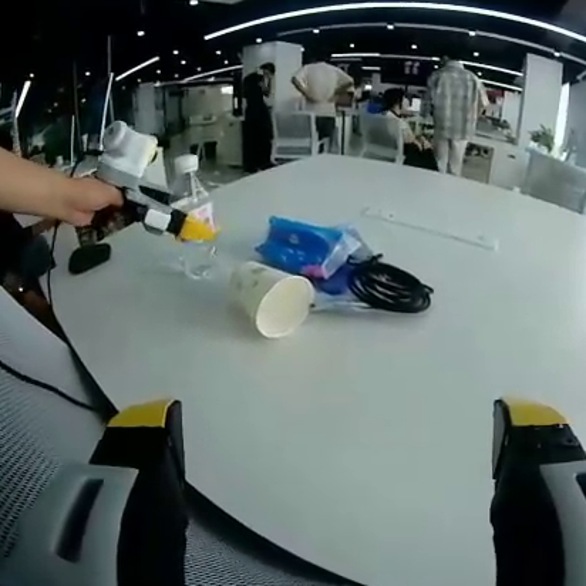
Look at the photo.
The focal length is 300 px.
- Which is the more distant of the bottle @ (198, 260) and the paper cup @ (272, 297)? Use a full sentence.
- Comparing how far the bottle @ (198, 260) and the paper cup @ (272, 297) are from the camera, the farther is the bottle.
- Range to the round white table @ (517, 352)? (Unit: inches) Use a full sentence.
- The camera sees the round white table @ (517, 352) at a depth of 12 inches.
- width check, the paper cup @ (272, 297) vs 9 inches: is it wider
(Y/N)
- N
